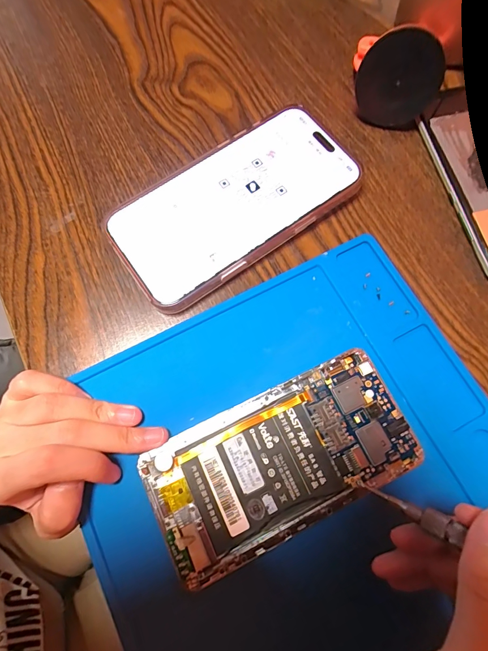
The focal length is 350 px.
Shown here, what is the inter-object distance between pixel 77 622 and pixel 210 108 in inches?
20.84

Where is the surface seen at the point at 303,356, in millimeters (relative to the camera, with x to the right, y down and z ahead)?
(36, 19, 208)

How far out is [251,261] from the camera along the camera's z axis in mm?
220

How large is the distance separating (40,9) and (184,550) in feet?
1.40

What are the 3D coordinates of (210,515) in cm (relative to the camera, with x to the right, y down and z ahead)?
(-1.7, 9.8, 17.8)

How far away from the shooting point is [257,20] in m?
0.29

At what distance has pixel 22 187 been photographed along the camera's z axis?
0.794 ft

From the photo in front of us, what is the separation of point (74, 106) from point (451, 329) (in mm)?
313

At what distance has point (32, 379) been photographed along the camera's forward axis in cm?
18.4

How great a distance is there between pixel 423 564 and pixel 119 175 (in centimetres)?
28.6

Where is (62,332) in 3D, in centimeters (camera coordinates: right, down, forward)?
(-11.1, 0.4, 21.1)

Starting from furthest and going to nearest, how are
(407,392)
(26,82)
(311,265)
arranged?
(26,82), (311,265), (407,392)

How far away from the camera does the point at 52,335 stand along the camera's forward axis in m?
0.21

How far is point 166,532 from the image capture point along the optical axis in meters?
0.18

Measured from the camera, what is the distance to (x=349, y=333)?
0.689 feet

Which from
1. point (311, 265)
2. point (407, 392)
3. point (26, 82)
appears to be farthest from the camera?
point (26, 82)

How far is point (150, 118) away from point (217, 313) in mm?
164

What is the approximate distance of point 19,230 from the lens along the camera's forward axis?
232 mm

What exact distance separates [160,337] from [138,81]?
20.9 centimetres

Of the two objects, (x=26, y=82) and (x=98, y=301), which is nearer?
(x=98, y=301)

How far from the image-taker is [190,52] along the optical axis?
27.8 cm

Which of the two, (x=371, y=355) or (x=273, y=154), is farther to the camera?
(x=273, y=154)

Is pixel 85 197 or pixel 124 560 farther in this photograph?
pixel 85 197
